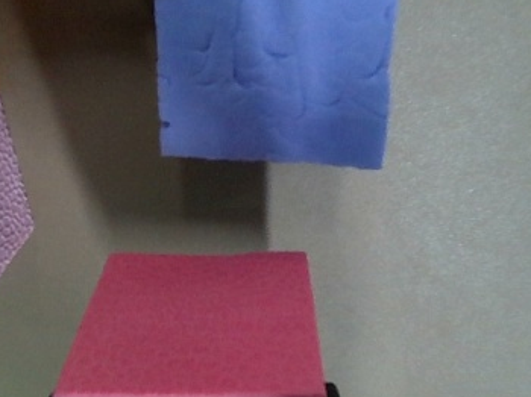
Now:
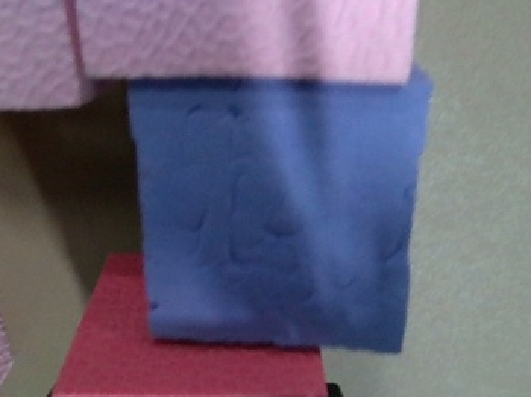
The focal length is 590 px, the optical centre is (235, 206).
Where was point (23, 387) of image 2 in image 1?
[43, 252]
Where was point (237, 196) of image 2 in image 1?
[240, 16]
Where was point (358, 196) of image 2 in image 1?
[346, 15]
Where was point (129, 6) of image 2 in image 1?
out of view
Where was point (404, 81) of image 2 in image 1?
out of view
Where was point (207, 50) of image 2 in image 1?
out of view
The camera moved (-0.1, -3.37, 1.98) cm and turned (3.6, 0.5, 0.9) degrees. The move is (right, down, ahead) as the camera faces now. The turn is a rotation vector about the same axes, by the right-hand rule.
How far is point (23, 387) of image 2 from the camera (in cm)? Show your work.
In image 1: (43, 252)
Lens distortion: small
Corrected for the turn = (43, 252) rotated by (-3.6, -0.5, -0.9) degrees = (37, 293)
Parallax in y = 293 - 387 = -94 px
Pixels from centre = 293 - 206 = 87 px
Depth = (focal length · move down - pixels from centre · move ahead) / parallax = (590 · (-3.37) - 87 · 1.98) / (-94) = (-1988.3 - 172.26) / (-94) = -2160.56 / (-94) = 23.0 cm
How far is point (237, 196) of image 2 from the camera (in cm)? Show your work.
In image 1: (240, 16)
Lens distortion: small
Corrected for the turn = (240, 16) rotated by (-3.6, -0.5, -0.9) degrees = (232, 56)
Parallax in y = 56 - 196 = -140 px
Pixels from centre = 56 - 206 = -150 px
Depth = (focal length · move down - pixels from centre · move ahead) / parallax = (590 · (-3.37) - (-150) · 1.98) / (-140) = (-1988.3 - (-297)) / (-140) = -1691.3 / (-140) = 12.1 cm
